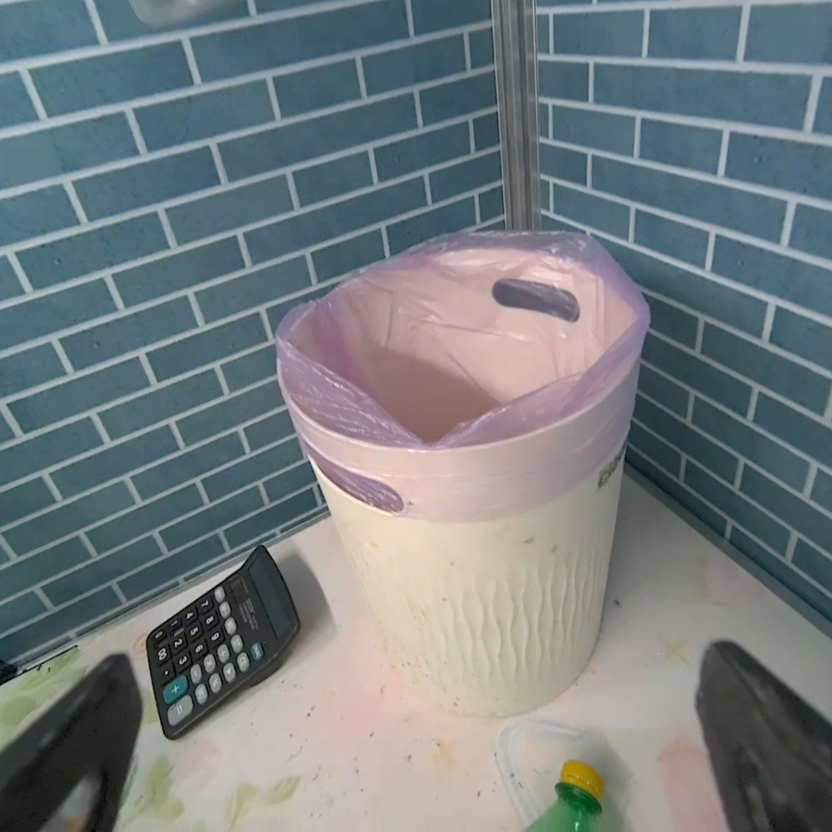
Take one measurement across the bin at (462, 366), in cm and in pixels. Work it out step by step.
Real span ≈ 21.6 cm
Edge pixels: (338, 532), (631, 413)
Span in the image = sqrt((631 - 338)^2 + (532 - 413)^2) = 316 px
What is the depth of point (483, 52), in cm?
63.2
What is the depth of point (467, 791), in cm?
44.8
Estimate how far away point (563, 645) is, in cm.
45.3
